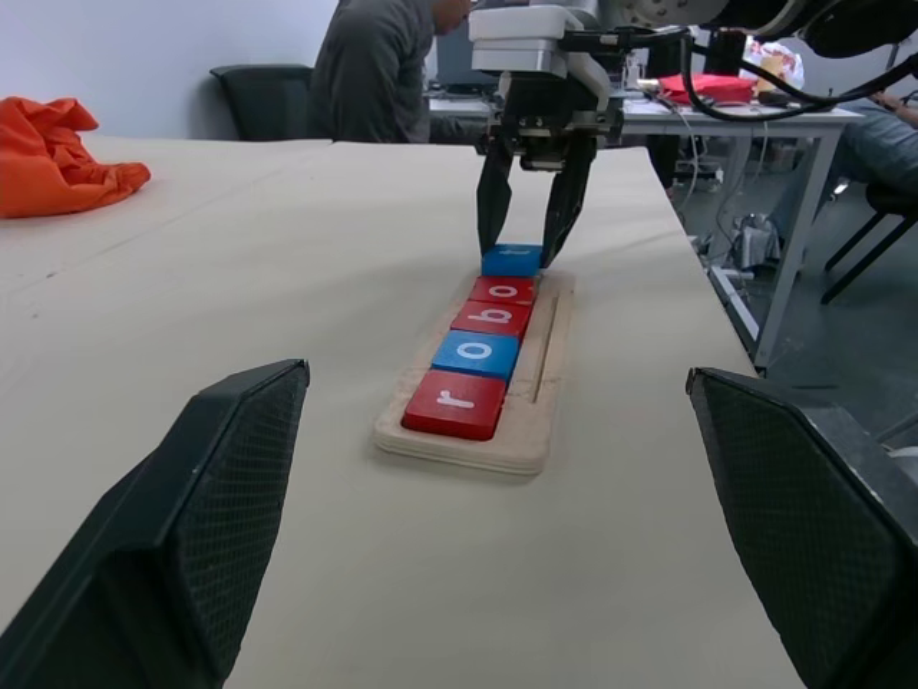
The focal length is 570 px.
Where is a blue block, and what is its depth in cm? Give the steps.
Pixel: (466, 352)
Edge pixels: (439, 347), (515, 359)
Apparent size = √((515 - 439)² + (359 - 347)²) = 77 px
Real size ≈ 3.1 cm
Distance = focal length × real size / apparent size = 570 × 3.1 / 77 = 22.9 cm
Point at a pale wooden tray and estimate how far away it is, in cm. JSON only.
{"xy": [518, 448], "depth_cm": 17.6}
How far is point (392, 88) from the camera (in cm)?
99.8
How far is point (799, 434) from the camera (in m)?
0.071
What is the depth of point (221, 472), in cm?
6.6
